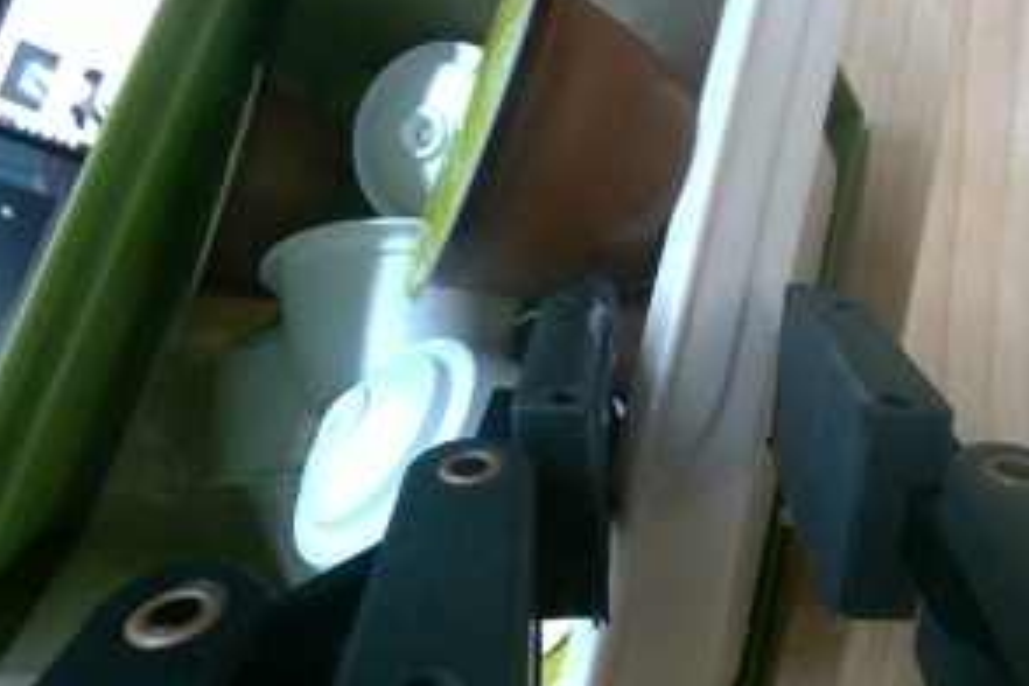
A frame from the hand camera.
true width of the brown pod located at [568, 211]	2.6 cm
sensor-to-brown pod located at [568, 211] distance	9.5 cm
